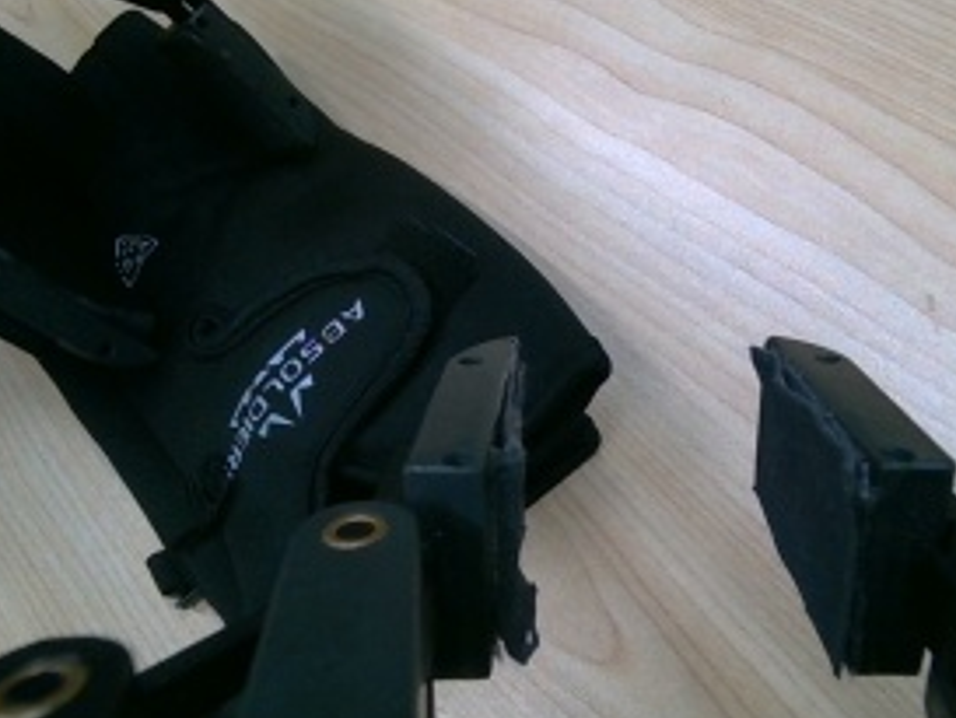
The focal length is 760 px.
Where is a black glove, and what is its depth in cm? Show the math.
Position in the image: (285, 274)
Opposite edges: (61, 385), (383, 155)
Span in pixels = sqrt((383 - 61)^2 + (385 - 155)^2) = 396 px
Physical span ≈ 9.5 cm
Depth = focal length * physical span / span in pixels = 760 * 9.5 / 396 = 18.2 cm
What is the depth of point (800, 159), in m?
0.192
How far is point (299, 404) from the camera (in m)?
0.157
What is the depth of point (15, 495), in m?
0.194
